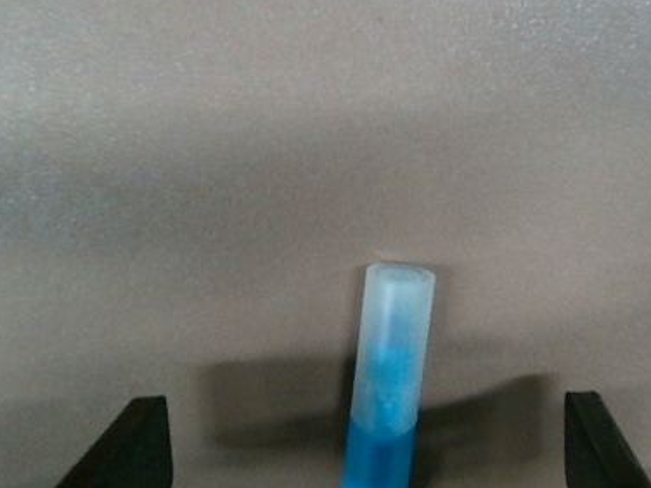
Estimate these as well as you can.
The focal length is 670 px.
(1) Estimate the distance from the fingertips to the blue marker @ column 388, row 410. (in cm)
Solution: roughly 1.5cm
